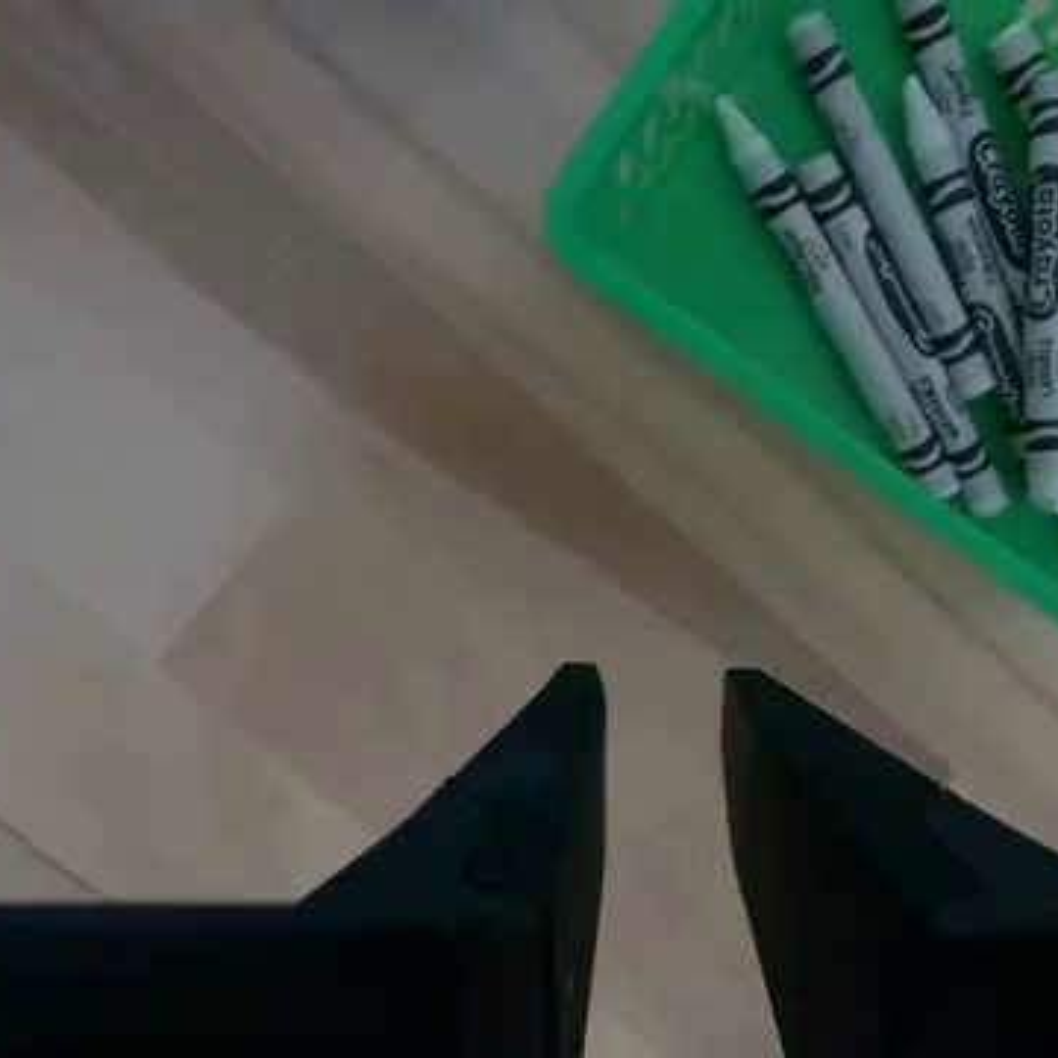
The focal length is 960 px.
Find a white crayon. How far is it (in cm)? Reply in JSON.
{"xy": [771, 186], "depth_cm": 18.8}
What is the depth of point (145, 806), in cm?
20.1
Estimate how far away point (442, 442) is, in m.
0.198
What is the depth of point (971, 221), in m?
0.191
